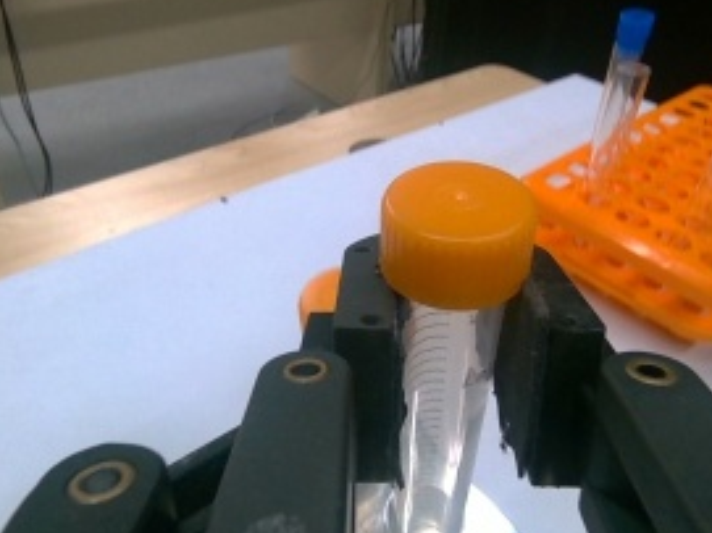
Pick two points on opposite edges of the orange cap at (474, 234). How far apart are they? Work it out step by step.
Physical size: about 2.3 cm
Endpoints: (382, 234), (534, 234)
Apparent size = 534 - 382 = 152 px
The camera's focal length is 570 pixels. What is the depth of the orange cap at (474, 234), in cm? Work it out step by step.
Depth = focal length * physical size / apparent size = 570 * 2.3 / 152 = 8.6 cm
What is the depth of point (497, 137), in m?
0.460
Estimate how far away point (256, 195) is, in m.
0.374
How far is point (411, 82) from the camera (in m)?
1.721
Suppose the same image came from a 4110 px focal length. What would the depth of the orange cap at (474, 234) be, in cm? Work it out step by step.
Depth = focal length * physical size / apparent size = 4110 * 2.3 / 152 = 62.2 cm
